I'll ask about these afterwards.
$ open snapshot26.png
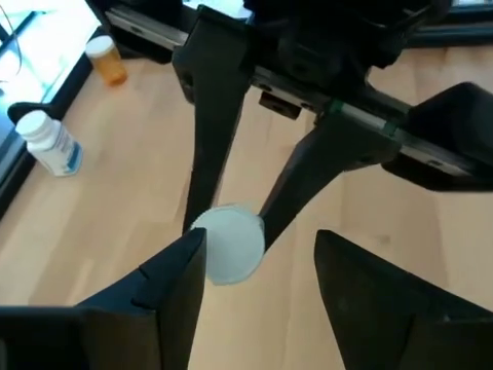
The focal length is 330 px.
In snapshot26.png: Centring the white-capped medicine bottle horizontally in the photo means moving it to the right.
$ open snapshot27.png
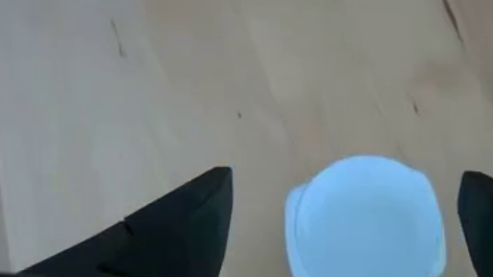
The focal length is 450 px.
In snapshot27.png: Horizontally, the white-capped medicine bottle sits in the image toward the right.
